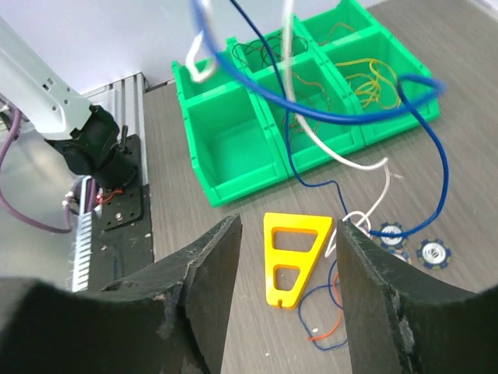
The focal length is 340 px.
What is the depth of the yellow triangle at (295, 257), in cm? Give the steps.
Actual size ≈ 12.4 cm
Endpoints: (292, 307), (298, 214)
Apparent size = sqrt((298 - 292)^2 + (307 - 214)^2) = 93 px
Distance = focal length * actual size / apparent size = 340 * 12.4 / 93 = 45.3 cm
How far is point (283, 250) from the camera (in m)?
0.444
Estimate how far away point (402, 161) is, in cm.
50.0
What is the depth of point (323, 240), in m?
0.441
